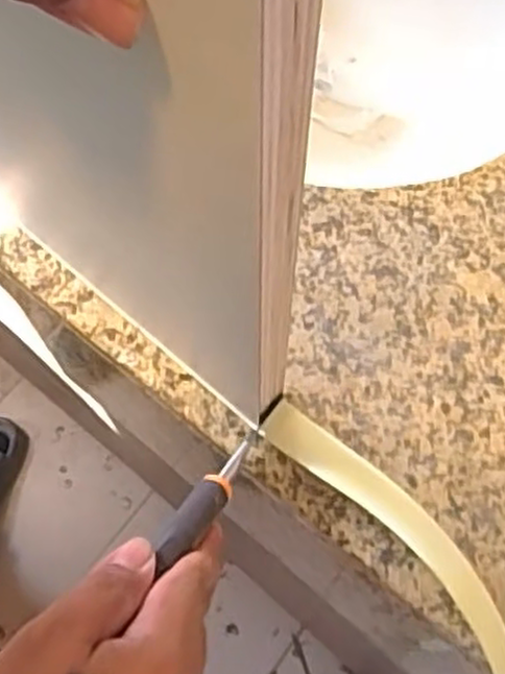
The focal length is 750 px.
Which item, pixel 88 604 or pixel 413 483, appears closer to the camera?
pixel 88 604

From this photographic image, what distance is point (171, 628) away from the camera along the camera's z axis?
29.9 cm

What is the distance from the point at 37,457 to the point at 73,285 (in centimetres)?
91.4

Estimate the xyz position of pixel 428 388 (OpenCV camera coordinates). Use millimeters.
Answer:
(91, 24, 402)

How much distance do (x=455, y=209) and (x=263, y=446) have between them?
0.589ft

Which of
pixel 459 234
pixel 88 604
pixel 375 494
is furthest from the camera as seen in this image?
pixel 459 234

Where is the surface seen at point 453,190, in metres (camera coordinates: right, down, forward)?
(0.121, -0.090, 0.445)

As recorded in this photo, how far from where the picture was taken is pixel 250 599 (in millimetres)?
1205

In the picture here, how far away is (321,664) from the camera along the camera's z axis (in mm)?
1171

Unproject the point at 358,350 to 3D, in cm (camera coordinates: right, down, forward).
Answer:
(5.7, 0.4, 41.1)

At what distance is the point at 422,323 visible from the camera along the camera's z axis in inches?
16.35

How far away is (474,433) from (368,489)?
0.067 metres

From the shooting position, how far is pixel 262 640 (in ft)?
3.895

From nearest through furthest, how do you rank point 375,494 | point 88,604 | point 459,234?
1. point 88,604
2. point 375,494
3. point 459,234

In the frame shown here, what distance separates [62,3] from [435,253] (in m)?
0.322

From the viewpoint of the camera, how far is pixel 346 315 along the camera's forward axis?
0.417 m

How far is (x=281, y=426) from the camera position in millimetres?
392

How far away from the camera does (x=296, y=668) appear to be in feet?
3.848

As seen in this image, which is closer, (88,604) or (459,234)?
(88,604)

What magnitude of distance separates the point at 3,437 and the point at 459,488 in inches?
39.23

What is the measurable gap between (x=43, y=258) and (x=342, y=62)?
1.383 feet

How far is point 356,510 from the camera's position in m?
0.382
